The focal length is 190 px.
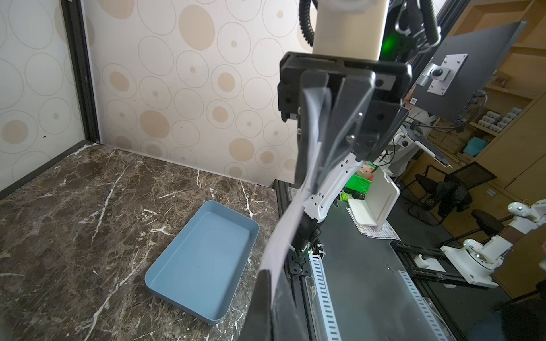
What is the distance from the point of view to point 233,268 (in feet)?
1.64

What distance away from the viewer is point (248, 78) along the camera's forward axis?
64.8 centimetres

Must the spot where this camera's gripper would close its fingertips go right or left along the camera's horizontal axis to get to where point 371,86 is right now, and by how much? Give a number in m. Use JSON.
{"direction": "right", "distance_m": 0.072}

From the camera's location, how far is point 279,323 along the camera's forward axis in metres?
0.06

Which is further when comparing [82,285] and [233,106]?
[233,106]

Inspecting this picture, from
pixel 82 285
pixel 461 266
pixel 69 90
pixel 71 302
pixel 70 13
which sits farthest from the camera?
pixel 461 266

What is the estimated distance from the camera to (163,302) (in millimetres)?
398

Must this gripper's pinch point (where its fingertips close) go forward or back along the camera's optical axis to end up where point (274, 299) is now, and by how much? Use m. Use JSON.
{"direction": "back", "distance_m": 0.023}

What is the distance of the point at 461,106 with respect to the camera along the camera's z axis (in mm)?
532

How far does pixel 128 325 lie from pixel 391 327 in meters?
0.64

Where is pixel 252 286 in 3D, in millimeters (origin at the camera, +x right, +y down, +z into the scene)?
(-47, 275, 484)

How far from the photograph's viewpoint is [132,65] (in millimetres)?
614

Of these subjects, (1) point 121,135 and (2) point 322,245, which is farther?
(1) point 121,135

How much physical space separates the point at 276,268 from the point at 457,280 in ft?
3.44

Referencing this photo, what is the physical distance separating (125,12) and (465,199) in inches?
128.49

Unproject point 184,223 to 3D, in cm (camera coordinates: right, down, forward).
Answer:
(-25.0, 14.5, 55.4)

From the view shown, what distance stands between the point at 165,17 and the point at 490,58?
87.7cm

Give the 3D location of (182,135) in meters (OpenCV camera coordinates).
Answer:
(-0.340, -0.128, 0.742)

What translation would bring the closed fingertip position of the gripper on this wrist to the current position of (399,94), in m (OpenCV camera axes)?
(0.104, -0.108, 0.059)

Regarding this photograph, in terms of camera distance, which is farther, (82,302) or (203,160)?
(203,160)

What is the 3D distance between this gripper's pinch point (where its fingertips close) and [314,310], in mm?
508

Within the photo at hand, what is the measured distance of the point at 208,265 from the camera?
0.48m

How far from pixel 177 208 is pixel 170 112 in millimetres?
335

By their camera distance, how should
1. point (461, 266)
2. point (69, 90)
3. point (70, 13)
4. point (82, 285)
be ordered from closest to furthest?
point (82, 285)
point (70, 13)
point (69, 90)
point (461, 266)

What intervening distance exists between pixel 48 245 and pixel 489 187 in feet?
11.93

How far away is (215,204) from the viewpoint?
602mm

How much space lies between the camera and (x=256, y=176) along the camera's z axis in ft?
2.80
